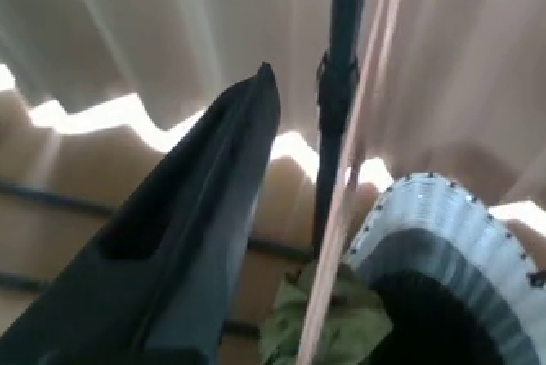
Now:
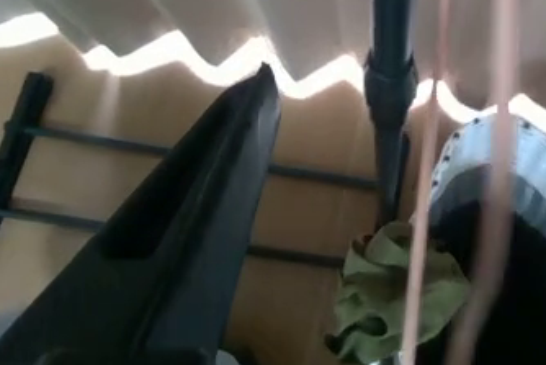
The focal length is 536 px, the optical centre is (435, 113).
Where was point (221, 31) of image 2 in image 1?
[175, 98]
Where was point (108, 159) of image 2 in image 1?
[37, 215]
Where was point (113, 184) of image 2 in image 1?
[38, 239]
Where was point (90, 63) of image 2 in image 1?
[35, 119]
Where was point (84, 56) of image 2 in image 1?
[30, 112]
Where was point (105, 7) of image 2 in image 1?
[66, 65]
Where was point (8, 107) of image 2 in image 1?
out of view
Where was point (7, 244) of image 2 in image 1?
out of view
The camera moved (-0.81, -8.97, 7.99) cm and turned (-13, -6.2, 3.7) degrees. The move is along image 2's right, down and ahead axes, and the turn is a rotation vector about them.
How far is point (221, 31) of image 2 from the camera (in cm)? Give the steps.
Match in image 1: (175, 98)
Lens distortion: small
Corrected for the turn = (175, 98) rotated by (13, 6.2, -3.7) degrees = (233, -8)
Shift in y = -8 - 31 = -39 px
Pixels from centre = -8 - 113 = -121 px
Depth = (focal length * move down - pixels from centre * move ahead) / shift = (536 * (-8.97) - (-121) * 7.99) / (-39) = (-4807.92 - (-966.79)) / (-39) = -3841.13 / (-39) = 98.5 cm
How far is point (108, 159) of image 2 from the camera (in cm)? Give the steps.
Match in image 1: (37, 215)
Lens distortion: too large to triangulate
Depth ≈ 99.1 cm
